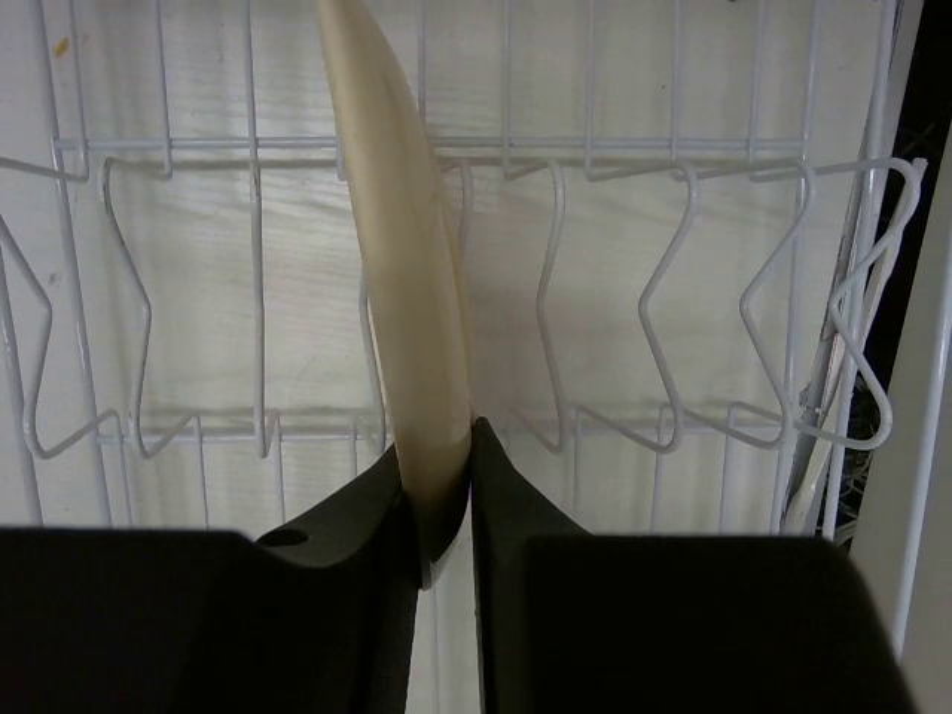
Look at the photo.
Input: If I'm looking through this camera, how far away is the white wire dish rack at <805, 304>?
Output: 247 millimeters
